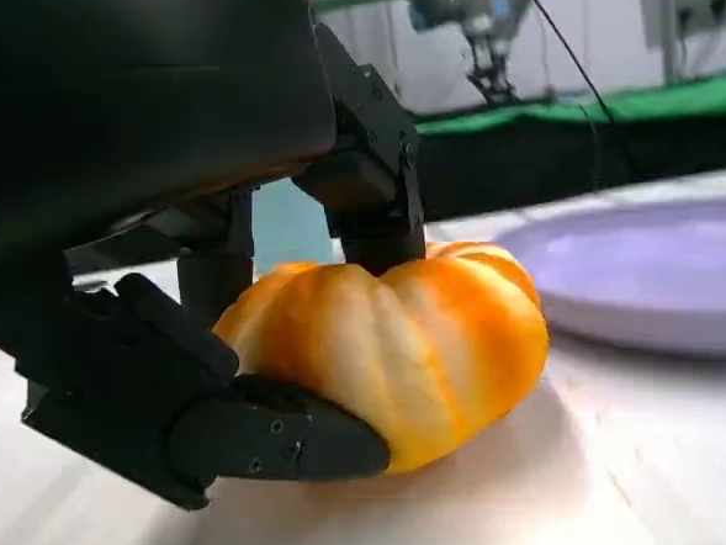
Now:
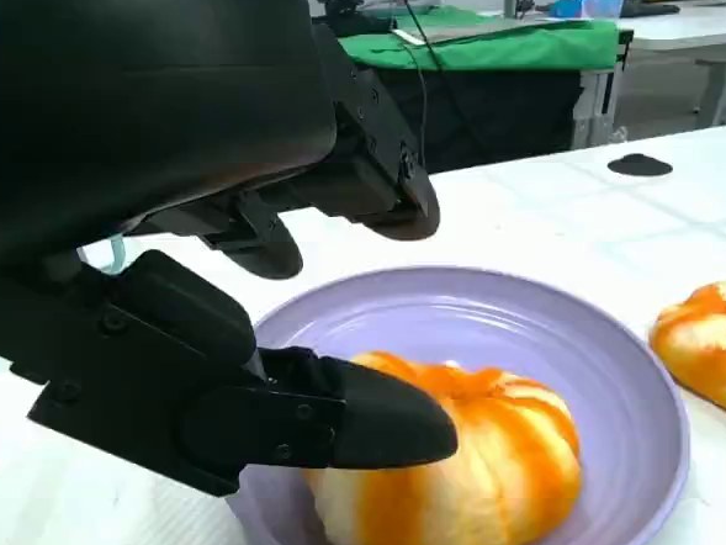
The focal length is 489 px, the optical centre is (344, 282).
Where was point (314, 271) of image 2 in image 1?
hidden
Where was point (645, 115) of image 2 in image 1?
out of view
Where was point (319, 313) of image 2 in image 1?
[559, 238]
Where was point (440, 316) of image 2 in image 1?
[683, 240]
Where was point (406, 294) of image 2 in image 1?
[641, 227]
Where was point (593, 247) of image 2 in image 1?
out of view
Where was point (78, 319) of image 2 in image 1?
on the gripper
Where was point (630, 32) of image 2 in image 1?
out of view
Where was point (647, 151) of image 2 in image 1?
out of view
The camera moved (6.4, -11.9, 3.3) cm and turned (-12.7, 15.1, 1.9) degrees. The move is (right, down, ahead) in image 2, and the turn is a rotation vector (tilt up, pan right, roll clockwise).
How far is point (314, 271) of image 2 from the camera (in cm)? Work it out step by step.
Match in image 1: hidden, so can't triangulate
Depth by eye ≈ 37.3 cm
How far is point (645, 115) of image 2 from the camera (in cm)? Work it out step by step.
Match in image 1: out of view, so can't triangulate
Depth by eye ≈ 240.5 cm
